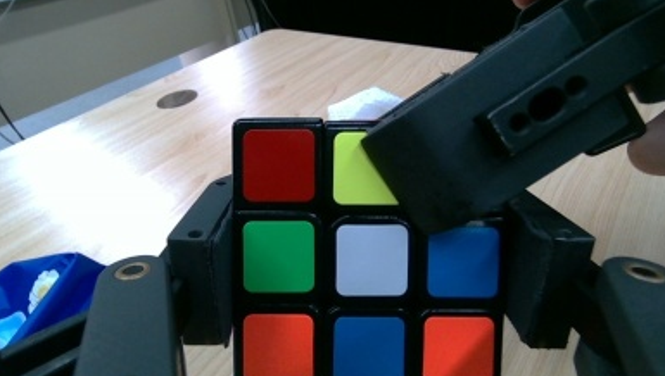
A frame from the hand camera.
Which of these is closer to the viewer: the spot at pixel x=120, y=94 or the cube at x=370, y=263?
the cube at x=370, y=263
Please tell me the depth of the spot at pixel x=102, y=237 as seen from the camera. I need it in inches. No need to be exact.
about 10 inches
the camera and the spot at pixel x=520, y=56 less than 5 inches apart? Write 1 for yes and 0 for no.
1
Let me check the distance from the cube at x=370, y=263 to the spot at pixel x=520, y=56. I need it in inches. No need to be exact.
about 2 inches
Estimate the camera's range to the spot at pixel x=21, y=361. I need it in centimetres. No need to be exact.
about 6 centimetres
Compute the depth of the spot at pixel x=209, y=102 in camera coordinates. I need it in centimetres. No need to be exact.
about 43 centimetres
